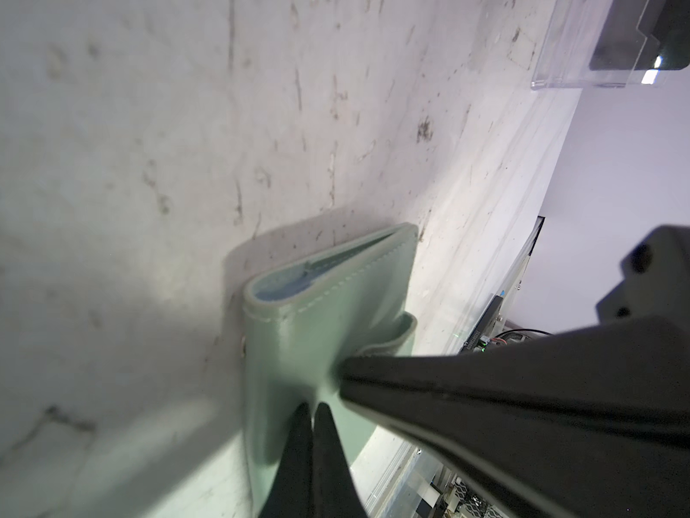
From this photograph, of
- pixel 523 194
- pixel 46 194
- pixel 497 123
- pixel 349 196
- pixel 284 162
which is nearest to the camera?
pixel 46 194

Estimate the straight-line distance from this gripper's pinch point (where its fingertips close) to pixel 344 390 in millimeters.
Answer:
13

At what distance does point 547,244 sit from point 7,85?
721mm

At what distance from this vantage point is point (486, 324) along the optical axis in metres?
0.439

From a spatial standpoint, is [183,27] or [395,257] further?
[395,257]

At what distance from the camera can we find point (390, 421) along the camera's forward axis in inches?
3.66

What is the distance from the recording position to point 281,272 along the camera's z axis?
0.224 ft

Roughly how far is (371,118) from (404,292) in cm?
6.9

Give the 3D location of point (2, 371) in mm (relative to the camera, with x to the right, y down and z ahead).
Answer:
(-49, 15, 36)

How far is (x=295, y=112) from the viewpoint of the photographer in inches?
2.34

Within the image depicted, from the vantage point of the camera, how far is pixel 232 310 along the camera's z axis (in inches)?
2.50

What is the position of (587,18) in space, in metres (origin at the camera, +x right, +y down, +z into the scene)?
(0.153, -0.144, 0.201)

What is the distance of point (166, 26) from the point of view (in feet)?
0.125

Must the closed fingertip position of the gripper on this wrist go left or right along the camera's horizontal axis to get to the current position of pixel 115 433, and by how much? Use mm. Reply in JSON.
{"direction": "left", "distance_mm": 34}

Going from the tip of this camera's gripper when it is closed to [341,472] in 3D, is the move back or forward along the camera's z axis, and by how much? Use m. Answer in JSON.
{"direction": "back", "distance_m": 0.029}

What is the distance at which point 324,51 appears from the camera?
0.060 meters

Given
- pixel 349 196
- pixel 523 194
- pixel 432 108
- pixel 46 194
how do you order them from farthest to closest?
pixel 523 194 → pixel 432 108 → pixel 349 196 → pixel 46 194

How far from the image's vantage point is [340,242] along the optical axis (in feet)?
0.281

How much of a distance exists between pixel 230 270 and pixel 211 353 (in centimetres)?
1.9

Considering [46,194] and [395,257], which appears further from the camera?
[395,257]

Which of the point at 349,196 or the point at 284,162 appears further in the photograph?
the point at 349,196

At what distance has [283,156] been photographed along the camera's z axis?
61 millimetres

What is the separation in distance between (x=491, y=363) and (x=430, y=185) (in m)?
0.069

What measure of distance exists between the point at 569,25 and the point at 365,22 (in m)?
0.198

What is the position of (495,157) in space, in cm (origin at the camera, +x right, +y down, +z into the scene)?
(8.9, -5.7, 18.4)

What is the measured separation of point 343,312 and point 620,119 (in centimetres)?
57.0

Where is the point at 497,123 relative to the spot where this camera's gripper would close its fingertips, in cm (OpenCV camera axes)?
(9.1, -11.8, 6.9)
